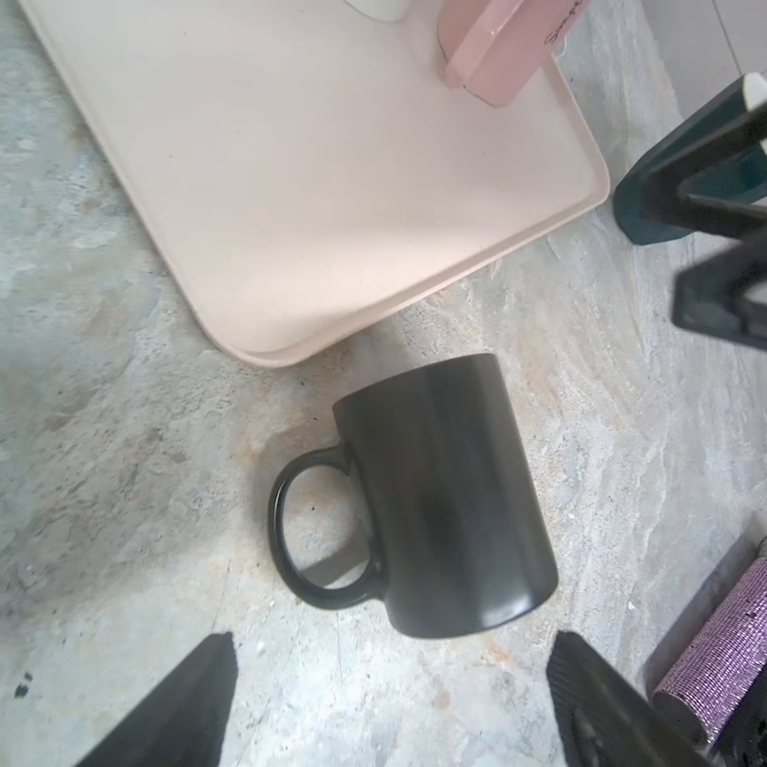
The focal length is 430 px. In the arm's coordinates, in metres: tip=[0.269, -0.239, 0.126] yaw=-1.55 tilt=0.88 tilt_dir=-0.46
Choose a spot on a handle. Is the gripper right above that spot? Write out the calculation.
Handle: at (356, 592)
Spot straight below the gripper: (269, 591)
Gap right in the image ≈ 0.033 m
Gap up in the image ≈ 0.000 m
Image right, in the arm's axes = (cos(yaw), sin(yaw)) = (cos(-1.55), sin(-1.55)) = (0.021, -1.000)
Image up, in the arm's axes = (-sin(yaw), cos(yaw)) = (1.000, 0.021)
Move = gap right × image right + gap up × image up = 0.033 × (0.021, -1.000) + 0.000 × (1.000, 0.021) = (0.001, -0.033) m
Target = tip + move = (0.269, -0.239) + (0.001, -0.033) = (0.270, -0.272) m
Length of the move = √(0.001² + (-0.033)²) = 0.033 m
Lined up (within 0.02 m)? 0.033 ≥ 0.02, so no
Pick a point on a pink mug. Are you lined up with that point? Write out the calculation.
Pink mug: at (497, 36)
Spot straight below the gripper: (269, 591)
Gap right in the image ≈ 0.112 m
Gap up in the image ≈ 0.326 m
Image right, in the arm's axes = (cos(yaw), sin(yaw)) = (cos(-1.55), sin(-1.55)) = (0.021, -1.000)
Image up, in the arm's axes = (-sin(yaw), cos(yaw)) = (1.000, 0.021)
Move = gap right × image right + gap up × image up = 0.112 × (0.021, -1.000) + 0.326 × (1.000, 0.021) = (0.328, -0.105) m
Target = tip + move = (0.269, -0.239) + (0.328, -0.105) = (0.597, -0.344) m
Length of the move = √(0.328² + (-0.105)²) = 0.344 m
Lined up (within 0.02 m)? 0.344 ≥ 0.02, so no
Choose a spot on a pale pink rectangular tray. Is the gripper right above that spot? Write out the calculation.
Pale pink rectangular tray: at (326, 185)
Spot straight below the gripper: (269, 591)
Gap right in the image ≈ 0.013 m
Gap up in the image ≈ 0.204 m
Image right, in the arm's axes = (cos(yaw), sin(yaw)) = (cos(-1.55), sin(-1.55)) = (0.021, -1.000)
Image up, in the arm's axes = (-sin(yaw), cos(yaw)) = (1.000, 0.021)
Move = gap right × image right + gap up × image up = 0.013 × (0.021, -1.000) + 0.204 × (1.000, 0.021) = (0.204, -0.009) m
Target = tip + move = (0.269, -0.239) + (0.204, -0.009) = (0.473, -0.248) m
Length of the move = √(0.204² + (-0.009)²) = 0.204 m
Lined up (within 0.02 m)? 0.204 ≥ 0.02, so no
